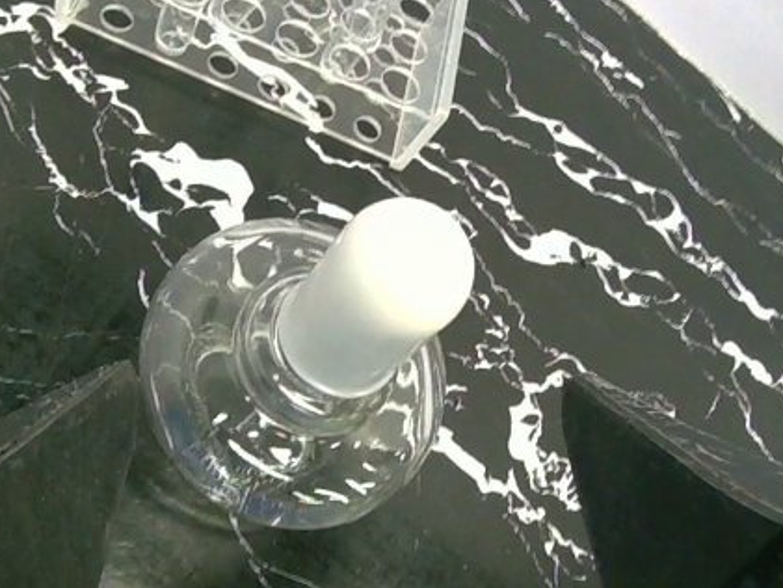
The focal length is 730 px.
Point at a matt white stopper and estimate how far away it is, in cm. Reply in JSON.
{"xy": [378, 293], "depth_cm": 12.8}
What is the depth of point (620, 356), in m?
0.288
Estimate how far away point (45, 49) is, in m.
0.236
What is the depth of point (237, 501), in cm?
16.8
